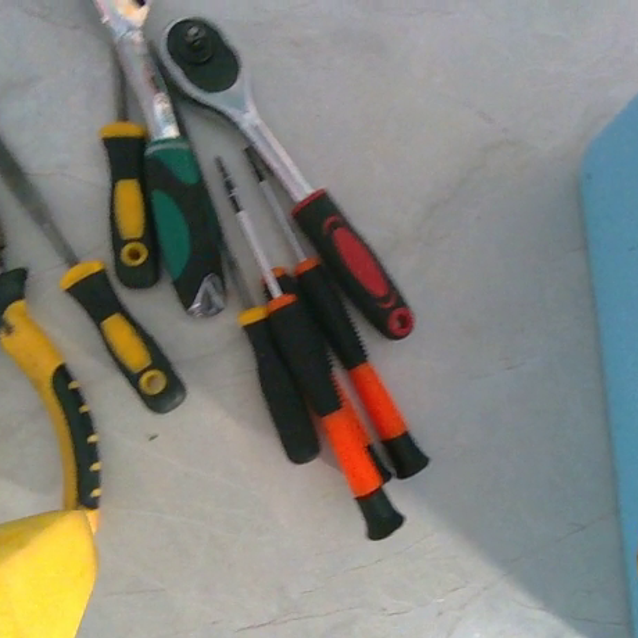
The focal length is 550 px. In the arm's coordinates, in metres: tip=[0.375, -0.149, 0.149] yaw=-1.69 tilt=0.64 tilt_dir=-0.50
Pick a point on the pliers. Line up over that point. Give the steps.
Pliers: at (35, 350)
Spot straight below the gripper: (278, 465)
Offset right in the picture ~ -0.085 m
Offset up in the picture ~ 0.042 m
Picture right, in the arm's axes = (cos(yaw), sin(yaw)) = (cos(-1.69), sin(-1.69)) = (-0.119, -0.993)
Picture up, in the arm's axes = (-sin(yaw), cos(yaw)) = (0.993, -0.119)
Move = offset right * picture right + offset up * picture up = -0.085 * (-0.119, -0.993) + 0.042 * (0.993, -0.119) = (0.052, 0.079) m
Target = tip + move = (0.375, -0.149) + (0.052, 0.079) = (0.427, -0.070) m
Distance to move = sqrt(0.052**2 + 0.079**2) = 0.095 m
Lined up to begin with (within 0.02 m)? 0.095 >= 0.02, so no
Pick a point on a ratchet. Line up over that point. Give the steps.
Ratchet: at (290, 174)
Spot straight below the gripper: (278, 465)
Offset right in the picture ~ 0.001 m
Offset up in the picture ~ 0.114 m
Picture right, in the arm's axes = (cos(yaw), sin(yaw)) = (cos(-1.69), sin(-1.69)) = (-0.119, -0.993)
Picture up, in the arm's axes = (-sin(yaw), cos(yaw)) = (0.993, -0.119)
Move = offset right * picture right + offset up * picture up = 0.001 * (-0.119, -0.993) + 0.114 * (0.993, -0.119) = (0.113, -0.015) m
Target = tip + move = (0.375, -0.149) + (0.113, -0.015) = (0.488, -0.164) m
Distance to move = sqrt(0.113**2 + (-0.015)**2) = 0.114 m
Lined up to begin with (within 0.02 m)? 0.114 >= 0.02, so no
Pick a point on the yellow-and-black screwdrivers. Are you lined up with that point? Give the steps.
Yellow-and-black screwdrivers: at (121, 333)
Spot straight below the gripper: (278, 465)
Offset right in the picture ~ -0.057 m
Offset up in the picture ~ 0.049 m
Picture right, in the arm's axes = (cos(yaw), sin(yaw)) = (cos(-1.69), sin(-1.69)) = (-0.119, -0.993)
Picture up, in the arm's axes = (-sin(yaw), cos(yaw)) = (0.993, -0.119)
Move = offset right * picture right + offset up * picture up = -0.057 * (-0.119, -0.993) + 0.049 * (0.993, -0.119) = (0.055, 0.051) m
Target = tip + move = (0.375, -0.149) + (0.055, 0.051) = (0.430, -0.098) m
Distance to move = sqrt(0.055**2 + 0.051**2) = 0.075 m
Lined up (within 0.02 m)? 0.075 >= 0.02, so no
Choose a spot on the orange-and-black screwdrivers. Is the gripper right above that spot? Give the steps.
Orange-and-black screwdrivers: at (334, 418)
Spot straight below the gripper: (278, 465)
Offset right in the picture ~ 0.018 m
Offset up in the picture ~ 0.019 m
Picture right, in the arm's axes = (cos(yaw), sin(yaw)) = (cos(-1.69), sin(-1.69)) = (-0.119, -0.993)
Picture up, in the arm's axes = (-sin(yaw), cos(yaw)) = (0.993, -0.119)
Move = offset right * picture right + offset up * picture up = 0.018 * (-0.119, -0.993) + 0.019 * (0.993, -0.119) = (0.017, -0.020) m
Target = tip + move = (0.375, -0.149) + (0.017, -0.020) = (0.392, -0.169) m
Distance to move = sqrt(0.017**2 + (-0.020)**2) = 0.026 m
Lined up (within 0.02 m)? 0.026 >= 0.02, so no
